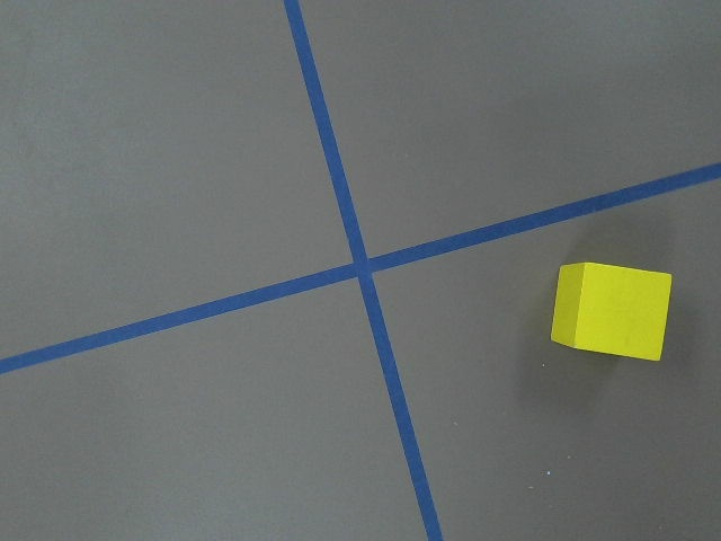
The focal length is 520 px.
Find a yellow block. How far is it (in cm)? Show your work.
Position in the image: (611, 311)
Edges: (554, 301), (666, 317)
Apparent size = √((666 − 554)² + (317 − 301)²) = 113 px
Real size ≈ 6.7 cm
Distance = focal length × real size / apparent size = 520 × 6.7 / 113 = 30.8 cm
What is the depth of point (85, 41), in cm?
37.7
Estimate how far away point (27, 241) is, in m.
0.379
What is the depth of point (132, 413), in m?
0.372
